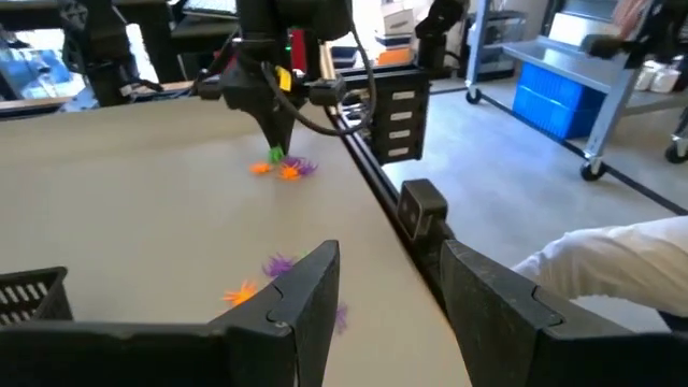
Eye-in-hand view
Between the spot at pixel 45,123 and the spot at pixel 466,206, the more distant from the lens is the spot at pixel 466,206.
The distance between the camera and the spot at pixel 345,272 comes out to 309 millimeters.
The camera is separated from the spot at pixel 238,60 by 371 millimeters.
